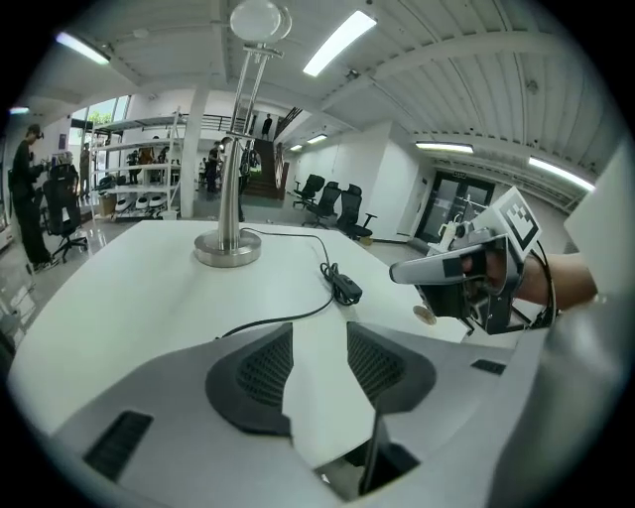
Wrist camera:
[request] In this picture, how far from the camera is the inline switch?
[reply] Around 23.7 cm.
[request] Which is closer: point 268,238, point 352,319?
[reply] Should be point 352,319.
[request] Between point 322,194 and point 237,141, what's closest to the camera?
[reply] Point 237,141 is closest.
